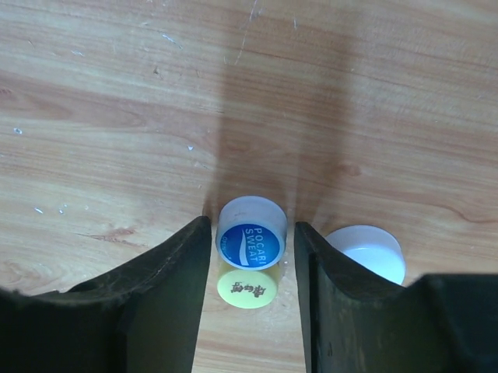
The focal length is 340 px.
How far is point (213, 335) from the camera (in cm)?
19.8
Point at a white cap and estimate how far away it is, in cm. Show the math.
Position in the image: (367, 244)
Edges: (340, 228), (405, 267)
Size in the image = √((405 − 340)² + (267 − 228)²) = 76 px
True size ≈ 3.2 cm
Distance from the camera = focal length × true size / size in the image = 340 × 3.2 / 76 = 14.3 cm
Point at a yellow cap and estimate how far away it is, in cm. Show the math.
Position in the image: (246, 287)
Edges: (218, 283), (277, 287)
Size in the image = √((277 − 218)² + (287 − 283)²) = 59 px
True size ≈ 2.7 cm
Distance from the camera = focal length × true size / size in the image = 340 × 2.7 / 59 = 15.6 cm
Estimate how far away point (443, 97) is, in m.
0.116
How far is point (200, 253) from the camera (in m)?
0.124
